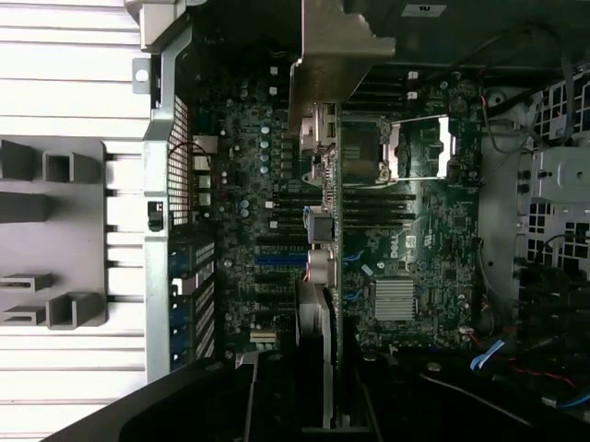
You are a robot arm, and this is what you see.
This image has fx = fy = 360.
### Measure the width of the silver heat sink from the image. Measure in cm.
roughly 4.3 cm

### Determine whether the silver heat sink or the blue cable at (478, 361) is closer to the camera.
the blue cable

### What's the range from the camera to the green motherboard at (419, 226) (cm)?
roughly 39.5 cm

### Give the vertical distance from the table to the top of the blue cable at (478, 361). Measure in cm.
roughly 10.9 cm

